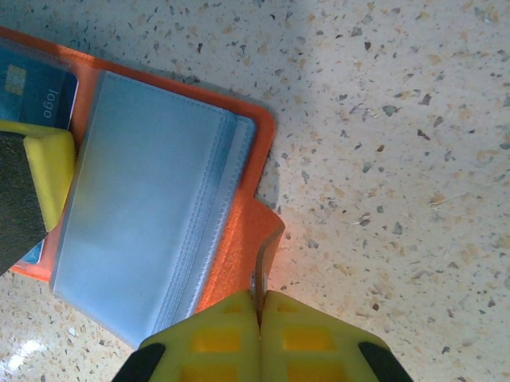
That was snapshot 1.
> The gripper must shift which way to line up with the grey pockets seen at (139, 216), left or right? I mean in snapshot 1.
left
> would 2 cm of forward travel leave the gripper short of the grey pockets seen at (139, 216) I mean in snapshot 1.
yes
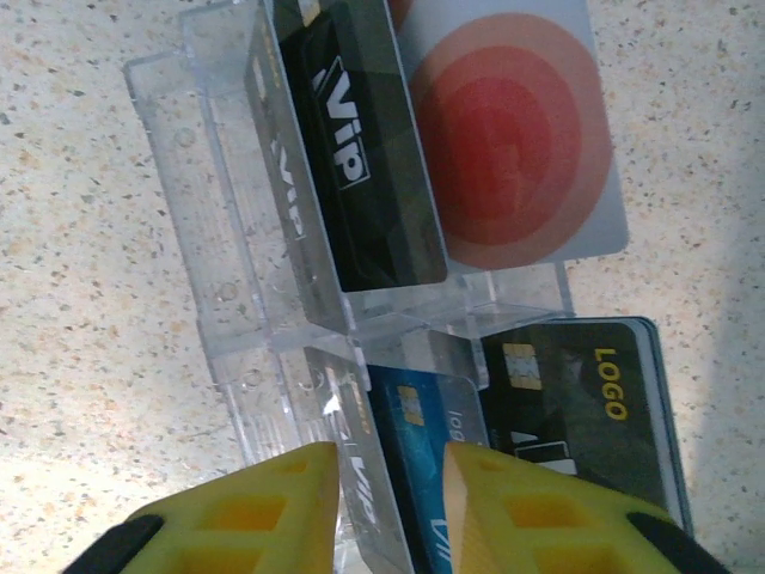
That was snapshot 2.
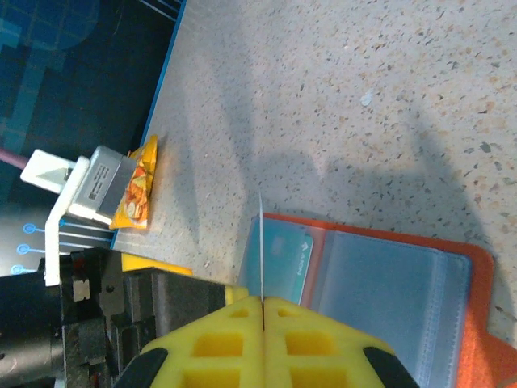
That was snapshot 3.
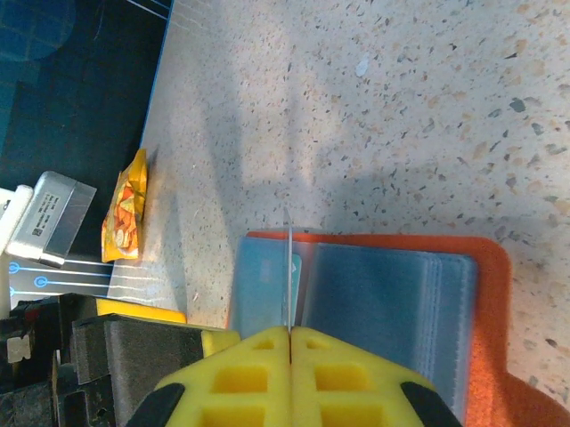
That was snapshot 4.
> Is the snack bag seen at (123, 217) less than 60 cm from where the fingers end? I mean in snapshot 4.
yes
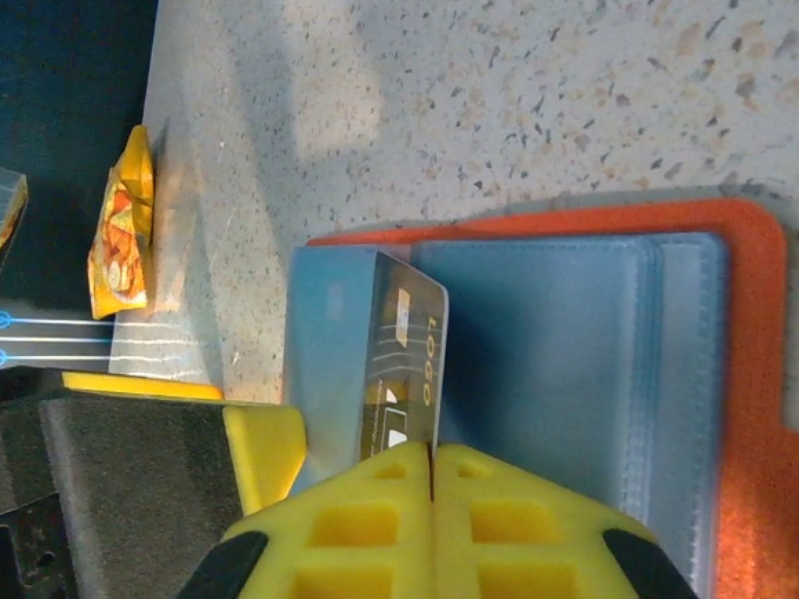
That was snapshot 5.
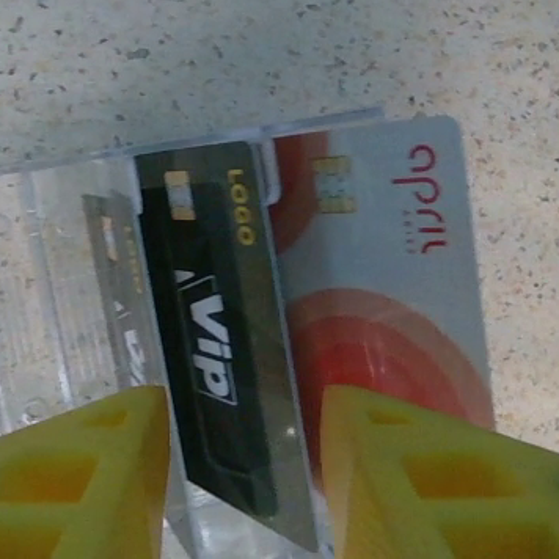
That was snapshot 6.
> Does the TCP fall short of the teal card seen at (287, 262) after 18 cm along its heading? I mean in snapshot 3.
no
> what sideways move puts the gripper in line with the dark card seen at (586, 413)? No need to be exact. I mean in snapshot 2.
4 cm to the right
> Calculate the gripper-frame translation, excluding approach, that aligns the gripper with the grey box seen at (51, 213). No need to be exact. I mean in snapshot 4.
11 cm to the left / 0 cm up
